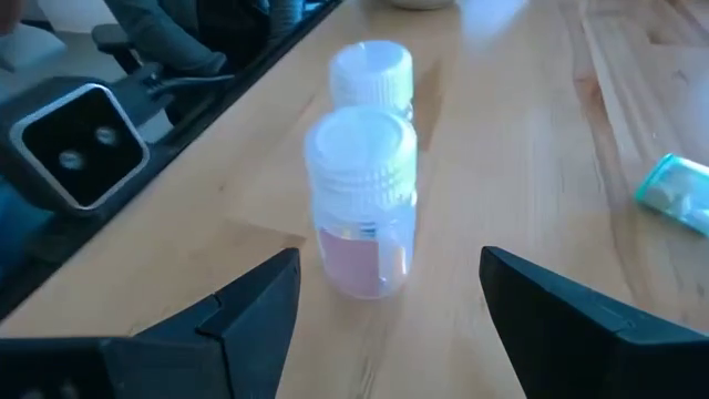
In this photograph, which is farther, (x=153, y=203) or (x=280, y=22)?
(x=280, y=22)

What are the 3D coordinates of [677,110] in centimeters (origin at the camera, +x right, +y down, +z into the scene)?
(18.2, -5.2, 20.6)

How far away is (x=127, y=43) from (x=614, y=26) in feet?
2.986

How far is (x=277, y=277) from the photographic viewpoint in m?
0.083

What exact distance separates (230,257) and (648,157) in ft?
0.674

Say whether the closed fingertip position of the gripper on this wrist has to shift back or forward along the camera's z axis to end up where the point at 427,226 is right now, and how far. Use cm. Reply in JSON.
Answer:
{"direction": "forward", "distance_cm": 4.6}

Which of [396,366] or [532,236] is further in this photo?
[532,236]

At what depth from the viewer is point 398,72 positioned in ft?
0.430

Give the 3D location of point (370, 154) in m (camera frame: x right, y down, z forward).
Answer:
(0.002, -0.012, 0.095)

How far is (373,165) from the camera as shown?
9.3cm

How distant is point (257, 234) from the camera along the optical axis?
0.157m

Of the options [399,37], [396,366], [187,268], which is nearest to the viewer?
[396,366]

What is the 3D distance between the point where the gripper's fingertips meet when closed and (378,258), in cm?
0.9

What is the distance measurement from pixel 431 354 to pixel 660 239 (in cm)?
10.7

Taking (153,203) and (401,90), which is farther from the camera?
(153,203)

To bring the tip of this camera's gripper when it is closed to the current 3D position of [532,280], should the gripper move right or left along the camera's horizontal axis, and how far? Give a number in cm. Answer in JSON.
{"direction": "right", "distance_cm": 2.7}

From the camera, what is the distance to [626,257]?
0.455 feet

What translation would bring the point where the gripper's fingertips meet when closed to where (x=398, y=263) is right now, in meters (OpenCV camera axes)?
(0.002, 0.003, 0.015)

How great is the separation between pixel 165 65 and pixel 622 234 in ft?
2.920

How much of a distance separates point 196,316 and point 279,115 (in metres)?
0.178

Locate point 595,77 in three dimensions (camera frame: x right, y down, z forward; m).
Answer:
(0.157, -0.082, 0.239)

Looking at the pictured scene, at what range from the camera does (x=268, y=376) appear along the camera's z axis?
7.9cm

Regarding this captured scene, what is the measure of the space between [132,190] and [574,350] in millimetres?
191

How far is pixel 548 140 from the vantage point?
0.192m

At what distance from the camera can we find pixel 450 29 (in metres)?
0.311

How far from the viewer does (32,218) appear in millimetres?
163

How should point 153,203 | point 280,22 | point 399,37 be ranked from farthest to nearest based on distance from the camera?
point 280,22, point 399,37, point 153,203
